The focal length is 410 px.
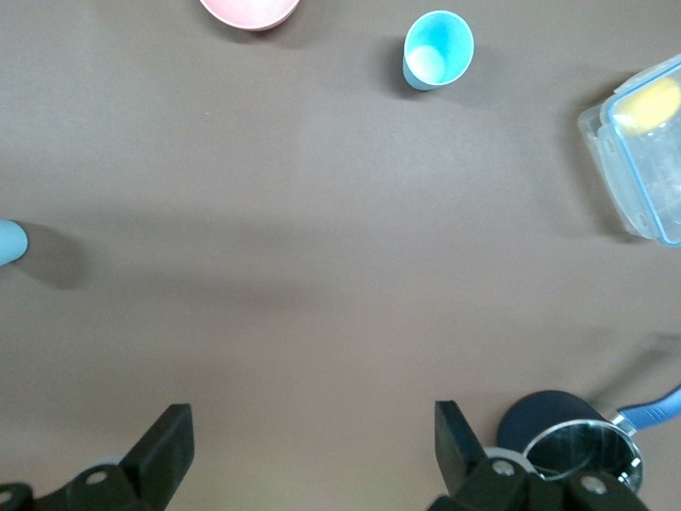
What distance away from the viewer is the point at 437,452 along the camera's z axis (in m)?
0.14

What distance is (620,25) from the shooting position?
20.35 inches

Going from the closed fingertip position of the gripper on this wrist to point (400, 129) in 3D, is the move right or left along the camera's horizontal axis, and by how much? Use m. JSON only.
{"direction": "right", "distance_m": 0.087}

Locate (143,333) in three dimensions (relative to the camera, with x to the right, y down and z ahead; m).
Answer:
(-0.294, 0.112, 0.601)

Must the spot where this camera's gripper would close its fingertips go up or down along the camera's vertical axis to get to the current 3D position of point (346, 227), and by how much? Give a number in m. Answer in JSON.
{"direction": "up", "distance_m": 0.101}

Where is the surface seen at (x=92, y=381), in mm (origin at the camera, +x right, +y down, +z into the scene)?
(-379, 188, 615)

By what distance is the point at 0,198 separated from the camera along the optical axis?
1.833 feet

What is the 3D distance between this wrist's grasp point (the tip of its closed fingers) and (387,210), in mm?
429

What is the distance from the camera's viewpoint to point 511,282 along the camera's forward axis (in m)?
0.59

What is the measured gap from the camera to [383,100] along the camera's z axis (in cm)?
53.7

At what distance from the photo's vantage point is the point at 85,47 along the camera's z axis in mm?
525

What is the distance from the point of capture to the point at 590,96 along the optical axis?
0.54 meters

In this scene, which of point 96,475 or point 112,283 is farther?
point 112,283

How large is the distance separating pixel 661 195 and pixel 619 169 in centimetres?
5.8

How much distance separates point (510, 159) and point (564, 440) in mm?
387

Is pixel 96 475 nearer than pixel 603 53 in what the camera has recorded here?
Yes

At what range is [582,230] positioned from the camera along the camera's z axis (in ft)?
1.87

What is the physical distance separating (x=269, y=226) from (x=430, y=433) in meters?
0.40

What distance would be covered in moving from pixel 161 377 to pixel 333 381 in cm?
25.9

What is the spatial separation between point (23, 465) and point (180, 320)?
35.7 cm

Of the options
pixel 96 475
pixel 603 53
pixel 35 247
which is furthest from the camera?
pixel 35 247

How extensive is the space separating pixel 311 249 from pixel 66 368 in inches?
16.20

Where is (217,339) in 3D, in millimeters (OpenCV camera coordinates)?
(-185, 120, 604)

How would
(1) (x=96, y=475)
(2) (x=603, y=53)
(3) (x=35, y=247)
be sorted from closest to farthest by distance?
1. (1) (x=96, y=475)
2. (2) (x=603, y=53)
3. (3) (x=35, y=247)

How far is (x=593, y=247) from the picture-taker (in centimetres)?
57.4

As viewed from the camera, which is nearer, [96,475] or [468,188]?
[96,475]

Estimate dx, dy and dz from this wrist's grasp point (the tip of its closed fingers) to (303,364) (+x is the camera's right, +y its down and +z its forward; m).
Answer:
(-0.048, 0.100, 0.448)
